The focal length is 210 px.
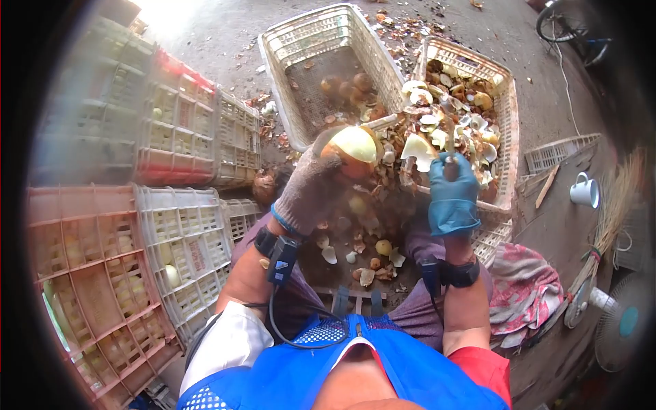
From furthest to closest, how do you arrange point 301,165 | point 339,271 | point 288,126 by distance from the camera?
1. point 339,271
2. point 288,126
3. point 301,165

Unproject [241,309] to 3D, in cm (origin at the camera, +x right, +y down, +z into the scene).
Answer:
(-14.4, 13.4, 24.0)

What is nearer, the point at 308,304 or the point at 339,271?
the point at 308,304

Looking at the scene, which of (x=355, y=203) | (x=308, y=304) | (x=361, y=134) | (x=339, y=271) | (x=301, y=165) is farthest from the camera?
(x=339, y=271)

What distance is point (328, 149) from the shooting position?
0.804 ft

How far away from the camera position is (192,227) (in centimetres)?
39.5

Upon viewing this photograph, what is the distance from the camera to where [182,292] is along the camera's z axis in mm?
311

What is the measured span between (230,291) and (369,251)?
564 millimetres

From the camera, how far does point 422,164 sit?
337 mm

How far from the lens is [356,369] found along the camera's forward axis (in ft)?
0.609

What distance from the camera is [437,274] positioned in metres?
0.296

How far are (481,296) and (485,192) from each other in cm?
43.3

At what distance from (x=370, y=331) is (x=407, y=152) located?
29.8 cm

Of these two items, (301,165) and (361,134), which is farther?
(301,165)

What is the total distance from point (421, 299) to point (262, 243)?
0.346m

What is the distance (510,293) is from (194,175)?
0.872 m

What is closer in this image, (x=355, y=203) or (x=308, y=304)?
(x=308, y=304)

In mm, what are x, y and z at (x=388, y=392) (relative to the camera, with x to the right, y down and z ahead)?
(42, 181, 148)

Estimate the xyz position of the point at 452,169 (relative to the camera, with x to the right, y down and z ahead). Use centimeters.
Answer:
(14.5, -5.8, 25.8)

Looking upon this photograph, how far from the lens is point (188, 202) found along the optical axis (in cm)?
38.9

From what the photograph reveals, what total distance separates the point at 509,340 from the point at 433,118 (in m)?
0.670

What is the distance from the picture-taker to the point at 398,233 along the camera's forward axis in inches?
29.61

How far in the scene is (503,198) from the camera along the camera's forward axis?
1.670 ft
